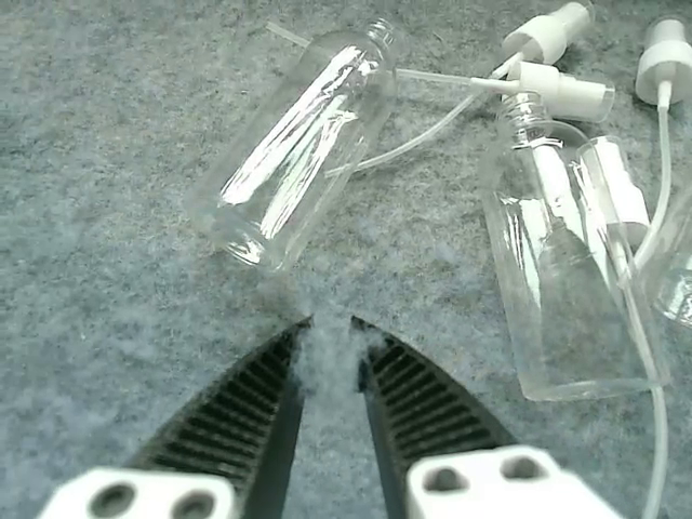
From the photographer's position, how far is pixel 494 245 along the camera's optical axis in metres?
0.190

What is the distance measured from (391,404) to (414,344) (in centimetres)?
7.3

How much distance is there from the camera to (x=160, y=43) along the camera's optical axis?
229 millimetres

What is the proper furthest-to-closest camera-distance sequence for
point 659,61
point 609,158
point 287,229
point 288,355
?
point 659,61 → point 609,158 → point 287,229 → point 288,355

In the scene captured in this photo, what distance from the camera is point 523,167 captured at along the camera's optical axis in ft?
0.577

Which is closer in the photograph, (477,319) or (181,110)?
(477,319)

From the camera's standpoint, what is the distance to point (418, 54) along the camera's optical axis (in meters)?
0.232

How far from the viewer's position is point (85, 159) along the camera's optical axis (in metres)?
0.200

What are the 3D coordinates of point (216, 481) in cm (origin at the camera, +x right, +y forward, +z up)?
(-2.0, 7.6, -3.5)

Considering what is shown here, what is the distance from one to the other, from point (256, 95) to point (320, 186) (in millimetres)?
70

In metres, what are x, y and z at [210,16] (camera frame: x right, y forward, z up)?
(-0.066, 0.237, 0.118)

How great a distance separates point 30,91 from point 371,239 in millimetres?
164

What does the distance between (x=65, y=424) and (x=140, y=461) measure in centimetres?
9.5

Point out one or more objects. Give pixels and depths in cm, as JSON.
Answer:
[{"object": "outermost bottle", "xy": [293, 146], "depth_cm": 16.4}]

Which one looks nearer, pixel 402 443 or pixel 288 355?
pixel 402 443

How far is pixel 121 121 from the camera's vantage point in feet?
0.686

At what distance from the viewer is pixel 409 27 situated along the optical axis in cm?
24.0

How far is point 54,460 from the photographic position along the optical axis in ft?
0.502
